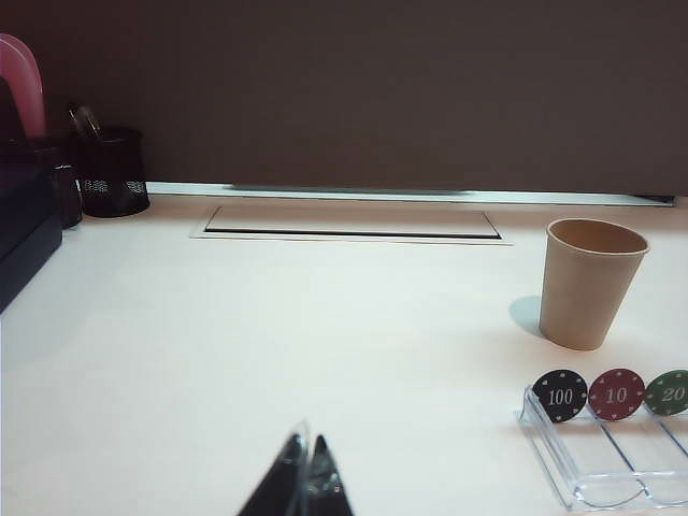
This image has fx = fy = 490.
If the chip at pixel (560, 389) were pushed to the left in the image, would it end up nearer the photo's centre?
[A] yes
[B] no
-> A
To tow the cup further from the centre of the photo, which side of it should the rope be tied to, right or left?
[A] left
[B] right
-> B
